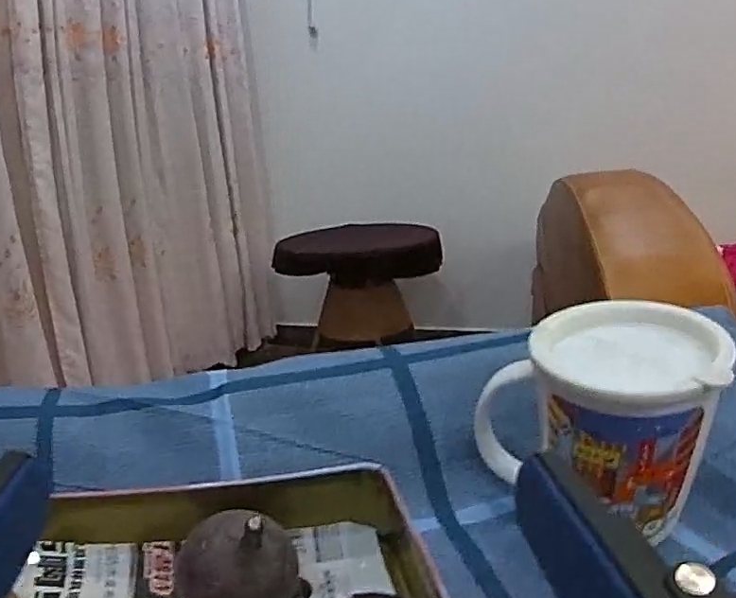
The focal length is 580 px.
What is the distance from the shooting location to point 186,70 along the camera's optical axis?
1.980 meters

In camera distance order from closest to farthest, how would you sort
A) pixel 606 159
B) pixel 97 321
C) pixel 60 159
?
pixel 60 159 → pixel 97 321 → pixel 606 159

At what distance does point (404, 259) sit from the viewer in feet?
6.597

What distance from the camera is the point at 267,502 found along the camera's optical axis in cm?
25.3

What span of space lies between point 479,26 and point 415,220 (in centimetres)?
88.9

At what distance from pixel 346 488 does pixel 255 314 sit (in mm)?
2300

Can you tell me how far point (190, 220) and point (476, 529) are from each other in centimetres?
196.0

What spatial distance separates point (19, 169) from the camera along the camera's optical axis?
1254 millimetres

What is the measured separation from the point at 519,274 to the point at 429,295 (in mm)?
418

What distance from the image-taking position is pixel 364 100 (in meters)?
2.411

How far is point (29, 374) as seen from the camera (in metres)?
1.263

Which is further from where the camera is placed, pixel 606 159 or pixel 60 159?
pixel 606 159

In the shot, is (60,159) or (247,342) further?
(247,342)

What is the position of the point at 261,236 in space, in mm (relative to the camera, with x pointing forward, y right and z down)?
(2530, -469, -279)

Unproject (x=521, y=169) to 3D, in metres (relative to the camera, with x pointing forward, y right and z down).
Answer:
(2.323, 0.651, -0.529)

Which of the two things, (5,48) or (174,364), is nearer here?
(5,48)

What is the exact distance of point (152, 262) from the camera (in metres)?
1.841

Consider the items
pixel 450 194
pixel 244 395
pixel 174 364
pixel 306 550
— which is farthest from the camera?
pixel 450 194

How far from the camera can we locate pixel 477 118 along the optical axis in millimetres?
2310

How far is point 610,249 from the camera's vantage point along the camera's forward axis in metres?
1.118

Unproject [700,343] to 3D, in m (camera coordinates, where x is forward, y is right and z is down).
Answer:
(0.240, 0.158, 0.021)

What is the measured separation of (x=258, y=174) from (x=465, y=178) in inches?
35.46

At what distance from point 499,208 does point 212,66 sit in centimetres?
131.9
